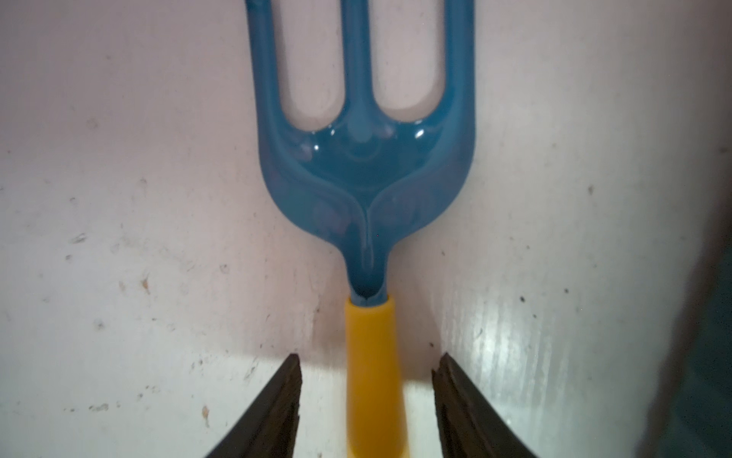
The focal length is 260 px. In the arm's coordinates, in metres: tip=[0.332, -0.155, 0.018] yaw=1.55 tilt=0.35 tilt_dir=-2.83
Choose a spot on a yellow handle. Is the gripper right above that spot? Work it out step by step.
Yellow handle: pixel (374, 404)
Spot straight below the gripper: (367, 370)
Offset right in the image ≈ 0.004 m
Offset up in the image ≈ -0.005 m
Image right, in the arm's axes = (cos(yaw), sin(yaw)) = (cos(1.55), sin(1.55)) = (0.021, 1.000)
Image up, in the arm's axes = (-sin(yaw), cos(yaw)) = (-1.000, 0.021)
Move = offset right * image right + offset up * image up = 0.004 * (0.021, 1.000) + (-0.005) * (-1.000, 0.021) = (0.005, 0.004) m
Target = tip + move = (0.332, -0.155) + (0.005, 0.004) = (0.337, -0.151) m
Length of the move = sqrt(0.005^2 + 0.004^2) = 0.006 m
Lined up (within 0.02 m)? 0.006 < 0.02, so yes
